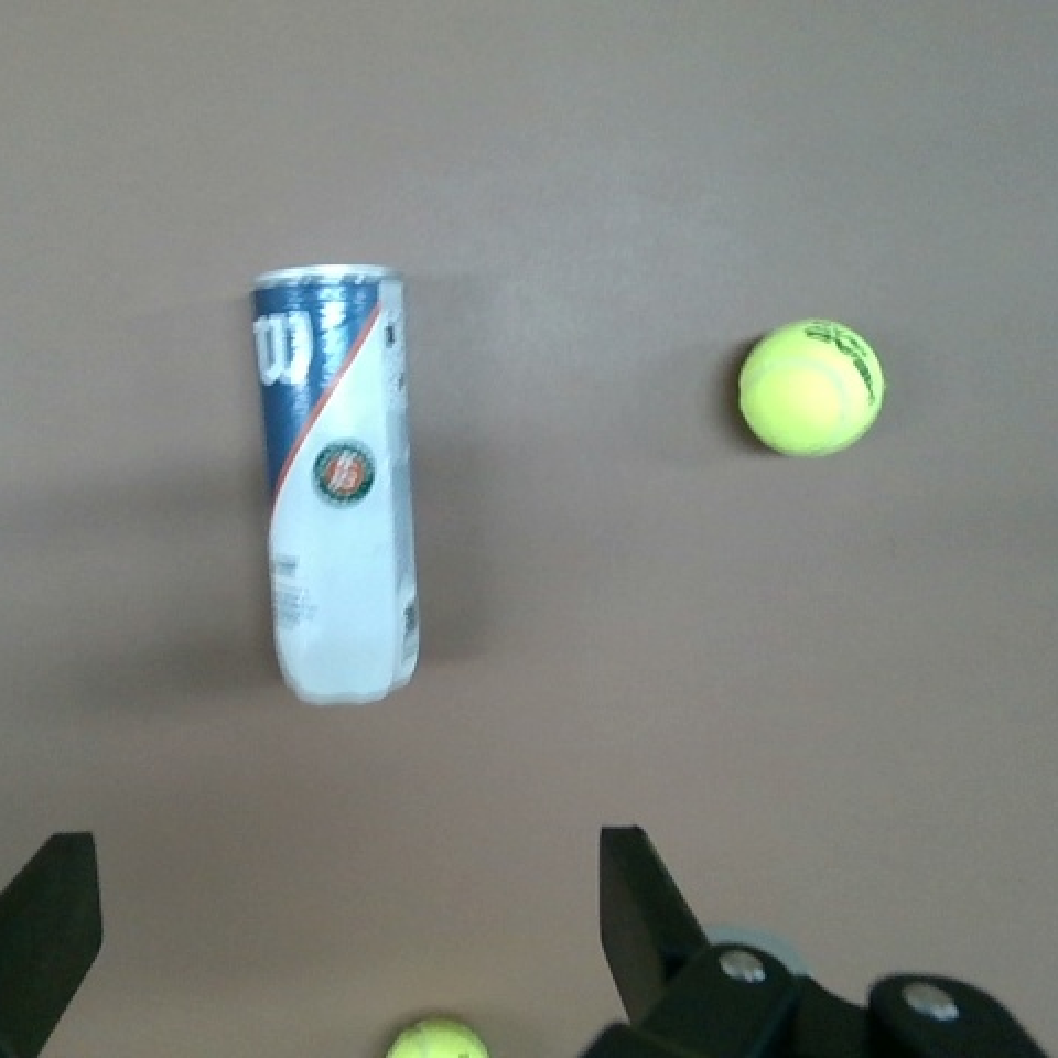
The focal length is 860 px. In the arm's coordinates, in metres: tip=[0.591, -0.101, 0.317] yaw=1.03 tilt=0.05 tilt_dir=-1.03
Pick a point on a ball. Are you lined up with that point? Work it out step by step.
Ball: pixel (810, 380)
Where the gripper would land: (392, 568)
Gap right in the image ≈ 0.204 m
Gap up in the image ≈ 0.088 m
Image right, in the arm's axes = (cos(yaw), sin(yaw)) = (cos(1.03), sin(1.03)) = (0.515, 0.857)
Image up, in the arm's axes = (-sin(yaw), cos(yaw)) = (-0.857, 0.515)
Move = gap right × image right + gap up × image up = 0.204 × (0.515, 0.857) + 0.088 × (-0.857, 0.515) = (0.030, 0.220) m
Goal = tip + move = (0.591, -0.101) + (0.030, 0.220) = (0.621, 0.119) m
Distance to move = √(0.030² + 0.220²) = 0.222 m
Lined up (within 0.02 m)? 0.222 ≥ 0.02, so no
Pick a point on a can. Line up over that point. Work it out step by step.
Can: pixel (329, 320)
Where the gripper would land: (392, 568)
Gap right in the image ≈ -0.026 m
Gap up in the image ≈ 0.119 m
Image right, in the arm's axes = (cos(yaw), sin(yaw)) = (cos(1.03), sin(1.03)) = (0.515, 0.857)
Image up, in the arm's axes = (-sin(yaw), cos(yaw)) = (-0.857, 0.515)
Move = gap right × image right + gap up × image up = -0.026 × (0.515, 0.857) + 0.119 × (-0.857, 0.515) = (-0.115, 0.039) m
Goal = tip + move = (0.591, -0.101) + (-0.115, 0.039) = (0.476, -0.062) m
Distance to move = √((-0.115)² + 0.039²) = 0.121 m
Lined up before the move (within 0.02 m)? 0.121 ≥ 0.02, so no
